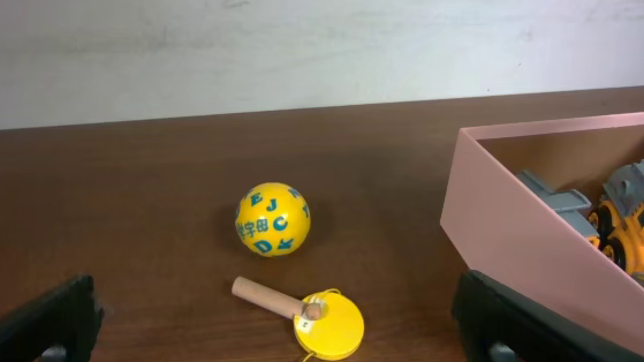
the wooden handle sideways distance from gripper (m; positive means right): -0.02
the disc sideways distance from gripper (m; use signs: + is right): 0.04
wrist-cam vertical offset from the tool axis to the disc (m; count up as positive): -0.15
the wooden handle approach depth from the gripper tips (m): 0.14
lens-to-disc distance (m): 0.26
